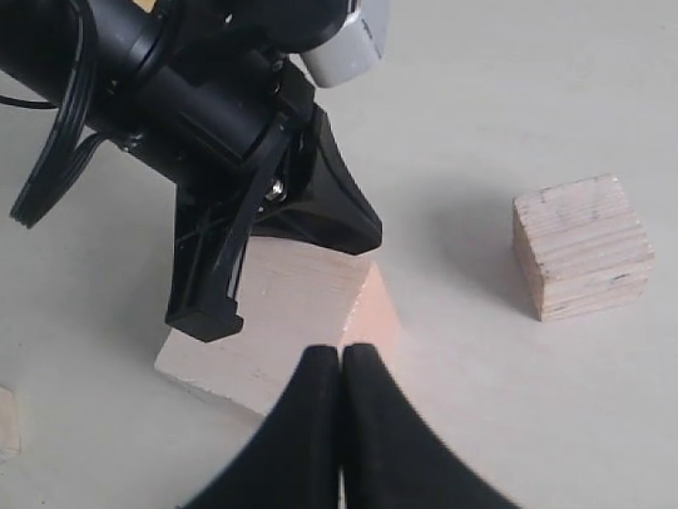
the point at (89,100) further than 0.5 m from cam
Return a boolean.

False

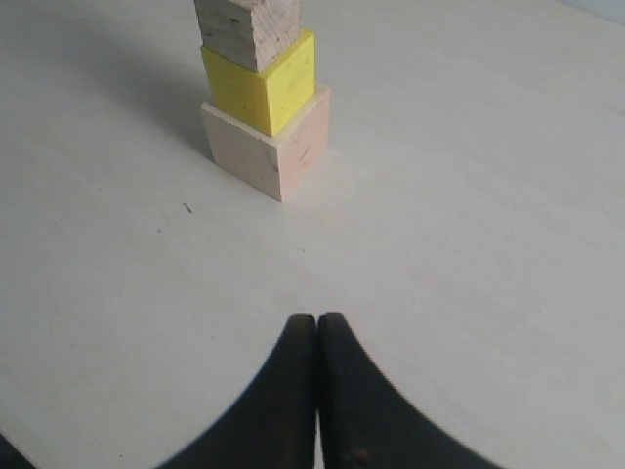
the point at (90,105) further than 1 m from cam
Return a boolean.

False

